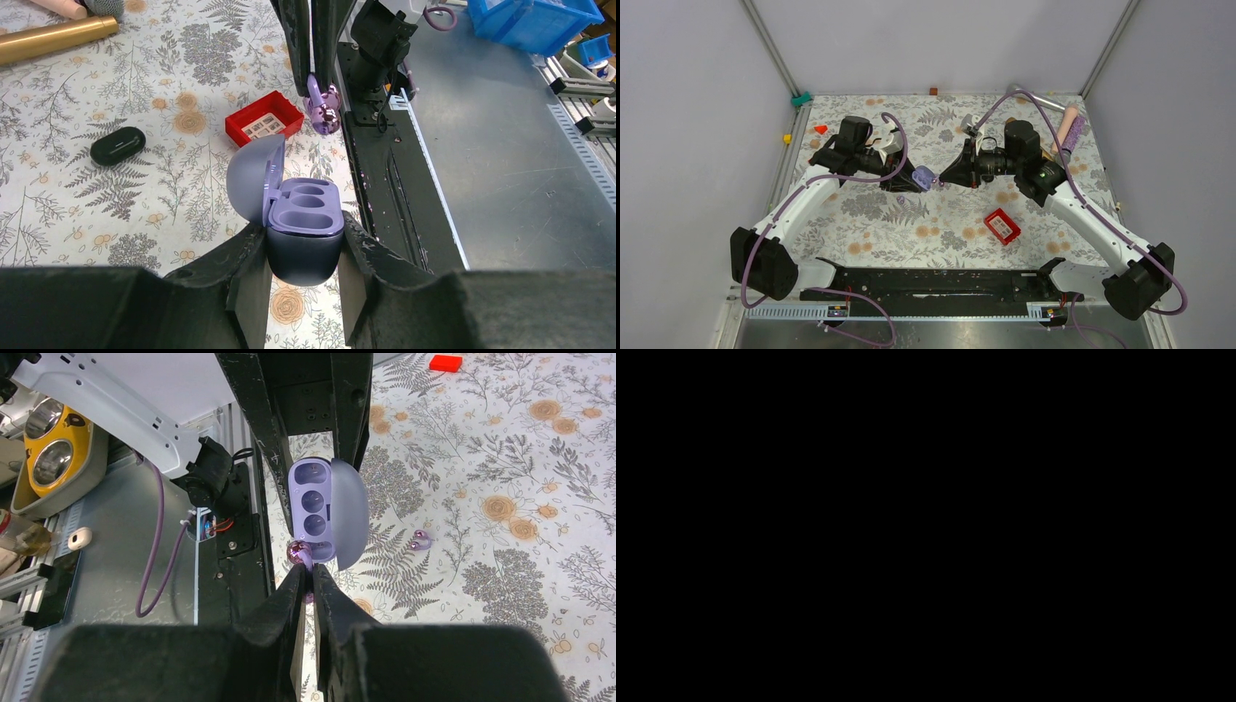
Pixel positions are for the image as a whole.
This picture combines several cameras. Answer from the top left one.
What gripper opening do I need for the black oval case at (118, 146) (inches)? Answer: I'd estimate 1.5in.
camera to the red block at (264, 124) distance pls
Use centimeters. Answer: Somewhere near 48.3cm.
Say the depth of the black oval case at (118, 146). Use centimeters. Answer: Somewhere near 39.2cm.
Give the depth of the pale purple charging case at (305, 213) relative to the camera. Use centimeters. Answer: The pale purple charging case at (305, 213) sits about 11.1cm away.
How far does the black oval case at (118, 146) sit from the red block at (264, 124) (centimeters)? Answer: Just about 19.8cm.
